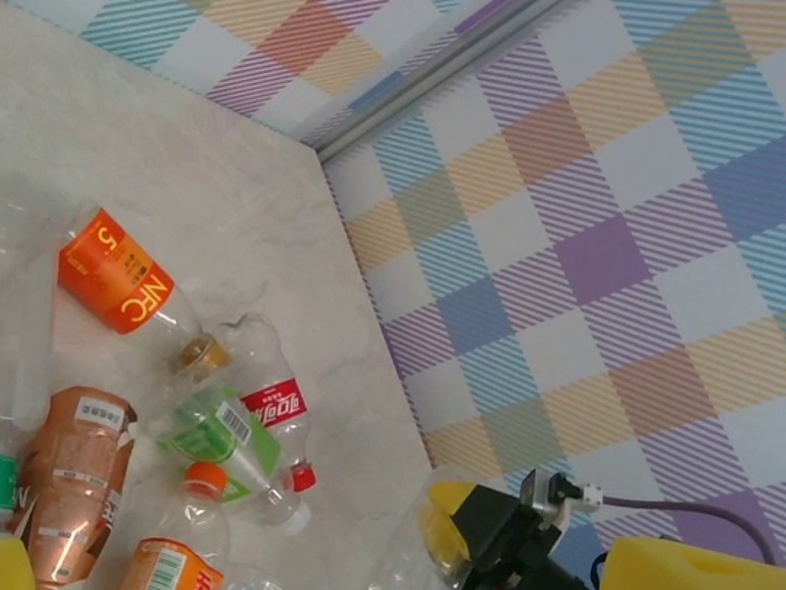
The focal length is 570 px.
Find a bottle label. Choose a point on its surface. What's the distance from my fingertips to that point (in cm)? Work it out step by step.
Where the fingertips would meet: pixel (316, 568), depth ≈ 9.3 cm
Bottle label: pixel (108, 273), depth ≈ 39.1 cm
Ahead = object depth - fingertip depth = 39.1 - 9.3 = 29.8 cm
Right of the fingertips ≈ -14.0 cm
Down from the fingertips ≈ -8.9 cm
Straight-line distance = sqrt(ahead^2 + right^2 + down^2) = sqrt(29.8^2 + (-14.0)^2 + (-8.9)^2) = 34.1 cm
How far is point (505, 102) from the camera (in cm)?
77.1
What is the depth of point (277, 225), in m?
0.705
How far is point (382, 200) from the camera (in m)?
0.875
